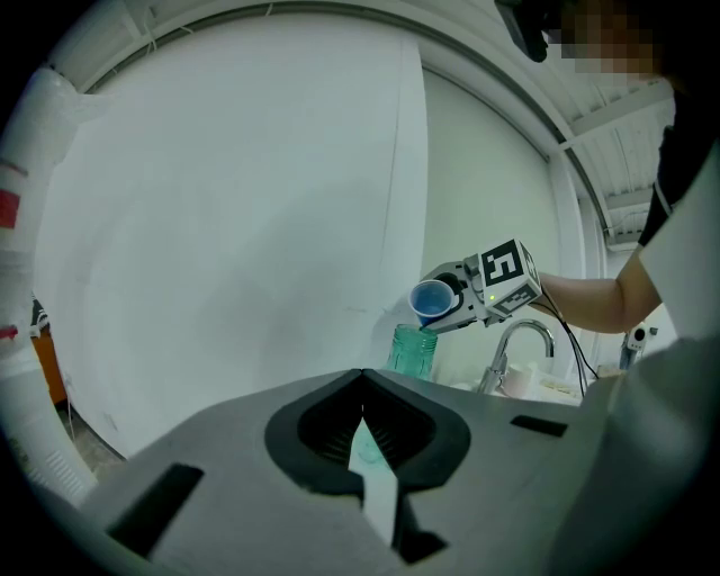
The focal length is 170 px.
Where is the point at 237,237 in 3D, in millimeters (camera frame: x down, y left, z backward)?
(-97, 245, -289)

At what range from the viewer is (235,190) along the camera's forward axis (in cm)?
28.4

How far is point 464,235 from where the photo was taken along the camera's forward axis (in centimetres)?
56.8

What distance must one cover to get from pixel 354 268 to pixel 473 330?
54.8 cm

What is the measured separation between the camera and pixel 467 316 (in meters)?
0.230

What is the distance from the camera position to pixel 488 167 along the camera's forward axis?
24.69 inches

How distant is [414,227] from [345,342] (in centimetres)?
29.3

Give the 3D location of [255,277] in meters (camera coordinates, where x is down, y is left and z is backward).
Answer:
(-0.017, 0.203, -0.299)

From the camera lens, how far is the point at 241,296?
0.293m

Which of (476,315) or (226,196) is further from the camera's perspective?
(226,196)

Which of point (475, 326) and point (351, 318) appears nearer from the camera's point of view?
point (351, 318)

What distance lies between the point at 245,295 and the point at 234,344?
0.107m

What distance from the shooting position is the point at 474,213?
585mm

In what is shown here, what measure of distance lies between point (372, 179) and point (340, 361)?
1.323 feet

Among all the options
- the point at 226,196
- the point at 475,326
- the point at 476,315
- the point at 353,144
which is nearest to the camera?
the point at 476,315

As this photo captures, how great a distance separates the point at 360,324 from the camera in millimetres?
343

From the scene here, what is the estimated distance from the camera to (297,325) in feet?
1.039

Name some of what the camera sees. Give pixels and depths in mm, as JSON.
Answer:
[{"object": "faucet", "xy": [500, 361], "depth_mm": 360}, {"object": "cup", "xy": [430, 299], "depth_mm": 295}, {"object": "green container", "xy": [413, 349], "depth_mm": 224}]
